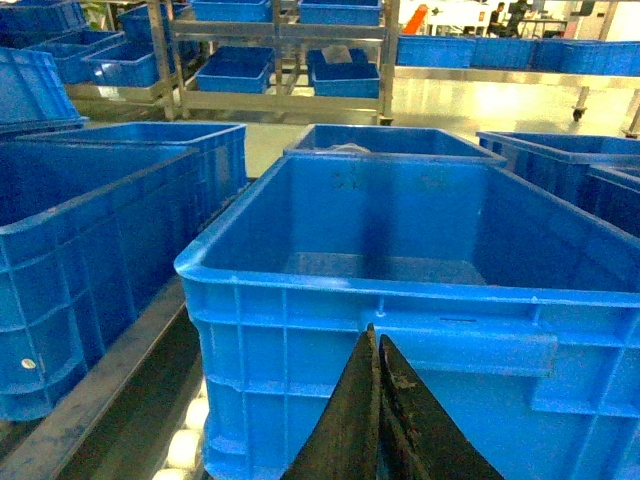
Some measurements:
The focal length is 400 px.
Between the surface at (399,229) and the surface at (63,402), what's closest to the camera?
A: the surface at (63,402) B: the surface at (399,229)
A
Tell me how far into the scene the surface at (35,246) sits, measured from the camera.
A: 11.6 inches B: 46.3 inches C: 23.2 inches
A
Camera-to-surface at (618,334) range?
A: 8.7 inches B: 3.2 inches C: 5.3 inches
A
